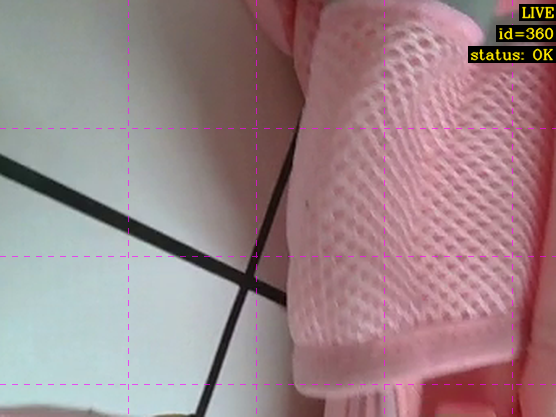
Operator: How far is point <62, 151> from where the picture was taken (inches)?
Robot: About 5.6 inches
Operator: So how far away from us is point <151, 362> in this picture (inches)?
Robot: About 6.4 inches
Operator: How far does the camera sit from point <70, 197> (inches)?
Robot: About 5.7 inches
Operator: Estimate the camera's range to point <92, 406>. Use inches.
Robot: About 5.9 inches
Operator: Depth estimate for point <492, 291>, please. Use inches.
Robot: About 5.3 inches
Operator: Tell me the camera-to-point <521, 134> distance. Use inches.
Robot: About 5.5 inches
